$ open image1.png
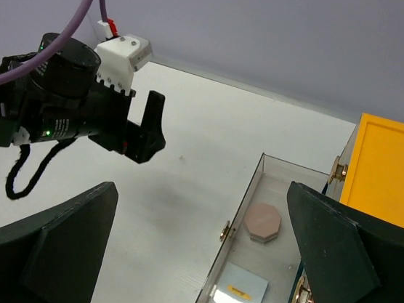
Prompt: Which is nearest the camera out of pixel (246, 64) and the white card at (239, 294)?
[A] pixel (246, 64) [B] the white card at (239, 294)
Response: B

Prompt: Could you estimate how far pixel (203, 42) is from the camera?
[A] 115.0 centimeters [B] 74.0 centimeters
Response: B

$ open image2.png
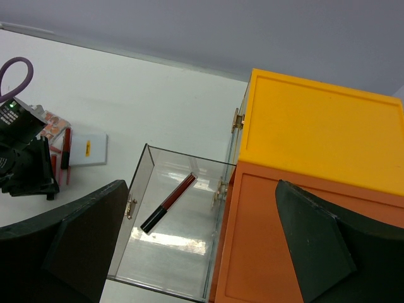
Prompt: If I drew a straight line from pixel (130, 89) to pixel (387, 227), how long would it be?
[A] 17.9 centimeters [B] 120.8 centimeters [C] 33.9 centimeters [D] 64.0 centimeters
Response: D

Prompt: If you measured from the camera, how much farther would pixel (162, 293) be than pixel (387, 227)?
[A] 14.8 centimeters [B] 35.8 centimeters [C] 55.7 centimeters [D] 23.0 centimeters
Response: B

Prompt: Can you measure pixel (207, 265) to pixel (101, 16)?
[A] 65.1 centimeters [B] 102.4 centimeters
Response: A

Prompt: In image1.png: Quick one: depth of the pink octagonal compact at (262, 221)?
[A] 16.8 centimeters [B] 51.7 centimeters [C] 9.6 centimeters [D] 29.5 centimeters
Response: B

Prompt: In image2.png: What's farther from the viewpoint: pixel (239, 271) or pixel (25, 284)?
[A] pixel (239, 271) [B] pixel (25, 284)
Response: A

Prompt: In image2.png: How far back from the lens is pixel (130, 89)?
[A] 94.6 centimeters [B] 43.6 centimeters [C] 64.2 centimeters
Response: C

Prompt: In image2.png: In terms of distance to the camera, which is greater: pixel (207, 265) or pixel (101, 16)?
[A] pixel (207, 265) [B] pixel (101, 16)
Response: B

